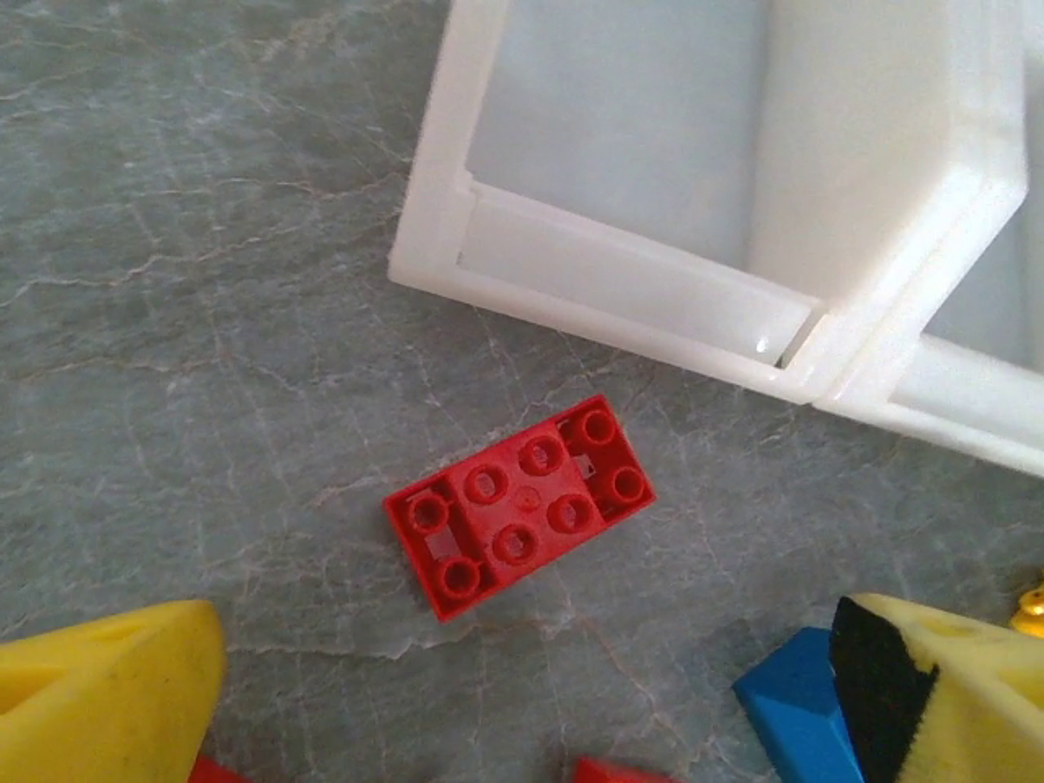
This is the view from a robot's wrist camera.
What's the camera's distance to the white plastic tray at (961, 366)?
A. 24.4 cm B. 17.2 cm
B
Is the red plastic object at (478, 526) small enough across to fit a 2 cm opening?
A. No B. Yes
A
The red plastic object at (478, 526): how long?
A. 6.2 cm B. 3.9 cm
A
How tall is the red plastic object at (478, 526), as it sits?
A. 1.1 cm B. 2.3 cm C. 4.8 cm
B
